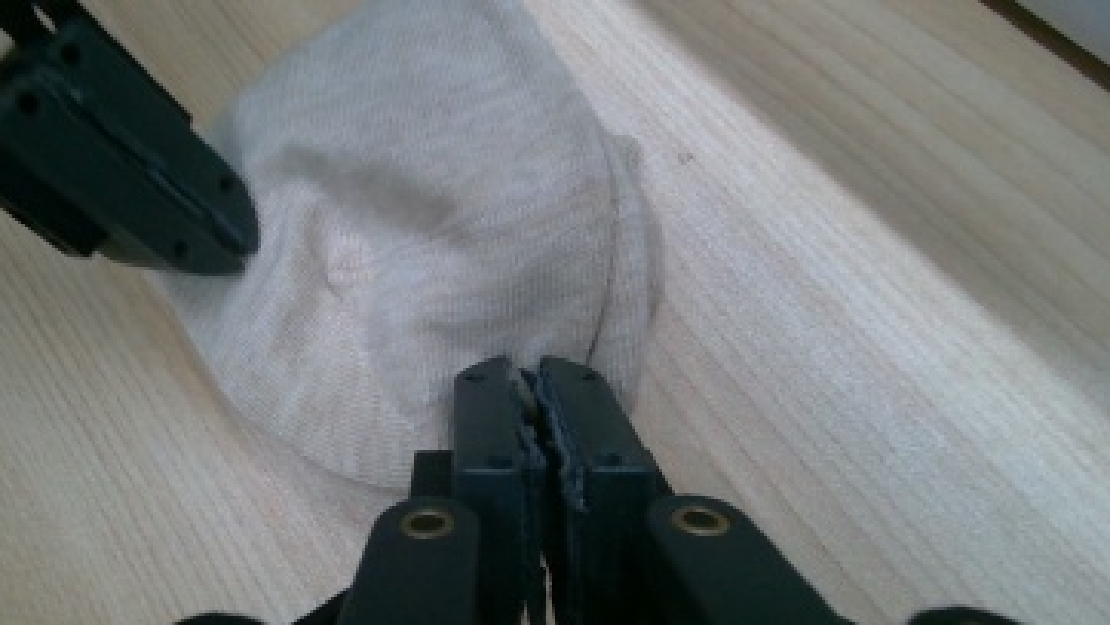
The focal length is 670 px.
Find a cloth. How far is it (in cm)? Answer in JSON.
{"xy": [418, 145], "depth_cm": 9.2}
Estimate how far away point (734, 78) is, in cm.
12.8
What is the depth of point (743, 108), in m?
0.126
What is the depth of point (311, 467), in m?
0.122
